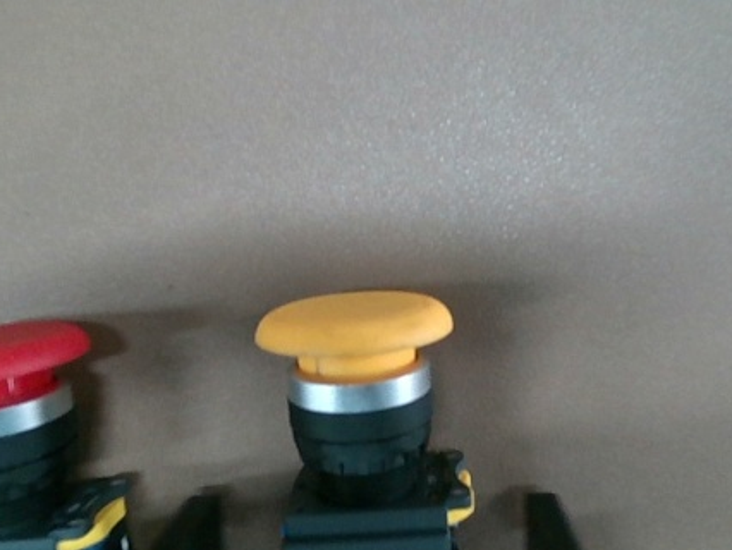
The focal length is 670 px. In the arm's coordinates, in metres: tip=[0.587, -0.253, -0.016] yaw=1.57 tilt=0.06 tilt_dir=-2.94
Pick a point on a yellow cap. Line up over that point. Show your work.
Yellow cap: at (365, 334)
Where the gripper would land: (372, 518)
Error right in the image ~ 0.001 m
Error up in the image ~ 0.050 m
Image right, in the arm's axes = (cos(yaw), sin(yaw)) = (cos(1.57), sin(1.57)) = (0.001, 1.000)
Image up, in the arm's axes = (-sin(yaw), cos(yaw)) = (-1.000, 0.001)
Move = error right * image right + error up * image up = 0.001 * (0.001, 1.000) + 0.050 * (-1.000, 0.001) = (-0.050, 0.001) m
Target = tip + move = (0.587, -0.253) + (-0.050, 0.001) = (0.537, -0.252) m
Length of the move = sqrt((-0.050)**2 + 0.001**2) = 0.050 m
Lined up already (within 0.02 m)? 0.050 >= 0.02, so no
